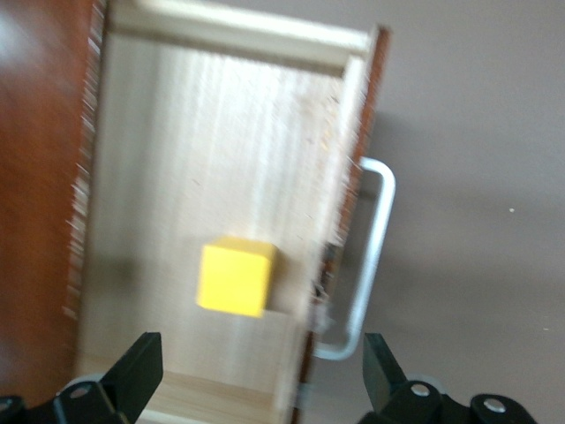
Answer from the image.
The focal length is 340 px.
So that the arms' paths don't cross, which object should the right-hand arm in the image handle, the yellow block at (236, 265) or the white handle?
the white handle
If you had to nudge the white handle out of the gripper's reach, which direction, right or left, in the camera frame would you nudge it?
right
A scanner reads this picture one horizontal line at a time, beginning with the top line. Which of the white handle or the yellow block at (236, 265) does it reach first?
the yellow block
